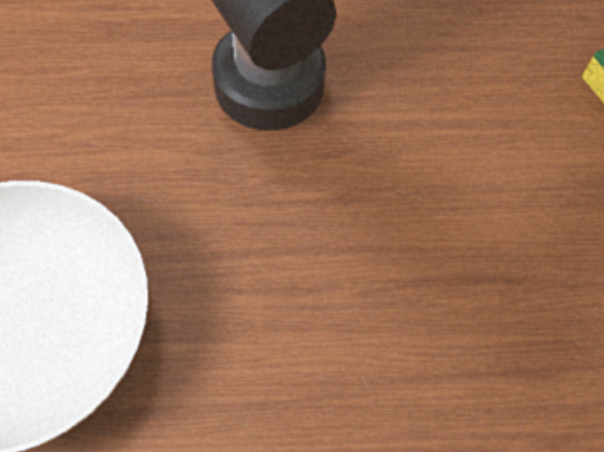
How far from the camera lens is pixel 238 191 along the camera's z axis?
0.534 metres

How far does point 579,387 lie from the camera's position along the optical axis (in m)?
0.477

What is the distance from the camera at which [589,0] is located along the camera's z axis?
626 mm

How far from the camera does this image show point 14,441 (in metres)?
0.428

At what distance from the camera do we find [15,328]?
0.479 m

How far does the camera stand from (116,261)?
19.04 inches

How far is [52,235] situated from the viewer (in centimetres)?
49.8

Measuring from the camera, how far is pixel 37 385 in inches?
18.24

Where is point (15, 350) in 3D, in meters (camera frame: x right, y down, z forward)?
(-0.180, 0.078, 0.473)

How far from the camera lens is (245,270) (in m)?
0.507
